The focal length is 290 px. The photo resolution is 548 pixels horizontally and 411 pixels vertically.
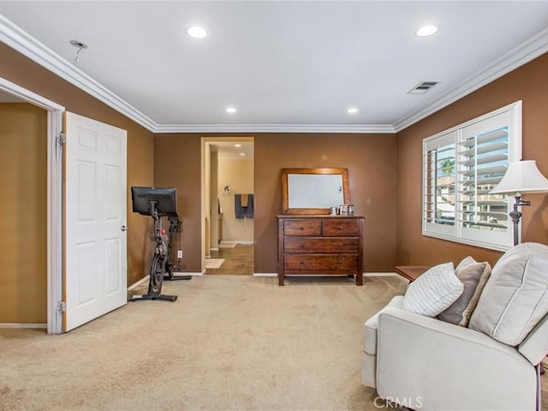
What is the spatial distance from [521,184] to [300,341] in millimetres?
2059

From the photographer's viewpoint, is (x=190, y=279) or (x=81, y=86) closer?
(x=81, y=86)

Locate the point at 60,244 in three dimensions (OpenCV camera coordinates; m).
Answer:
(-1.95, 0.35, 2.70)

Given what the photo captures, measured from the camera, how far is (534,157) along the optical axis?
2258mm

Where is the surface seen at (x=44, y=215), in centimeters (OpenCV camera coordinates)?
(-218, 9, 282)

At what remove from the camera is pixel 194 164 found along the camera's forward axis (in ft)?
15.9

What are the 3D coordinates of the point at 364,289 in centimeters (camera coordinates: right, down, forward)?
(127, 117, 404)

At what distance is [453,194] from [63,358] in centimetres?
404

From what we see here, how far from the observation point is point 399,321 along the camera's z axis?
158 centimetres

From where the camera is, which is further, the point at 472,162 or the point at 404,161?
the point at 404,161

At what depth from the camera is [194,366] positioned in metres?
2.16

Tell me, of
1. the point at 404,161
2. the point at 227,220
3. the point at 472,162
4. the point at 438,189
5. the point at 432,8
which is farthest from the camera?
the point at 227,220

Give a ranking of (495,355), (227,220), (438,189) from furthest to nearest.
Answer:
(227,220)
(438,189)
(495,355)

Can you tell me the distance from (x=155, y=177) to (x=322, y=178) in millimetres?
2748

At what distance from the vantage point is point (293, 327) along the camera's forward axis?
2.81 m

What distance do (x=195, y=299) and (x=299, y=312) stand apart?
1321 millimetres

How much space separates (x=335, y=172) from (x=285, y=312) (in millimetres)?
2464

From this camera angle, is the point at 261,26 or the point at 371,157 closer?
the point at 261,26

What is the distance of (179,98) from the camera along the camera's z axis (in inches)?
140

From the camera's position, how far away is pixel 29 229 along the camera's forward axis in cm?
282

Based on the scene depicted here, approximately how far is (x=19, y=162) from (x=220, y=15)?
2.37 metres

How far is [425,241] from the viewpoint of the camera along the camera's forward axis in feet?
12.8

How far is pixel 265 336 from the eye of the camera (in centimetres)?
264
